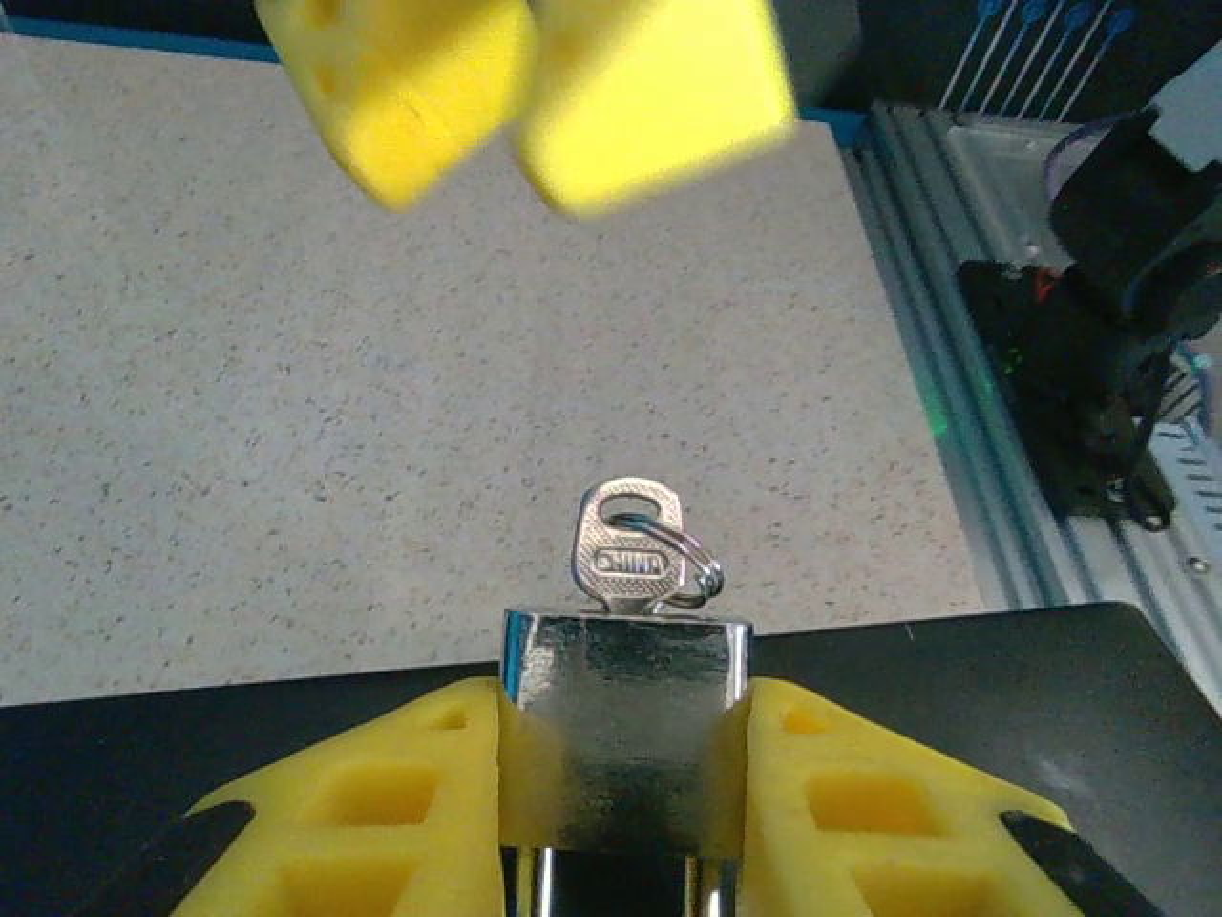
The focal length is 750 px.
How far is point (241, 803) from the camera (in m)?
0.063
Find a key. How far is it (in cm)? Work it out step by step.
Pixel: (625, 568)
Opposite edges: (573, 546), (674, 546)
Apparent size = 674 - 573 = 101 px
Actual size: about 1.2 cm
Distance from the camera = focal length * actual size / apparent size = 750 * 1.2 / 101 = 8.9 cm
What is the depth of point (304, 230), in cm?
45.9
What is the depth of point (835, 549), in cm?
36.5
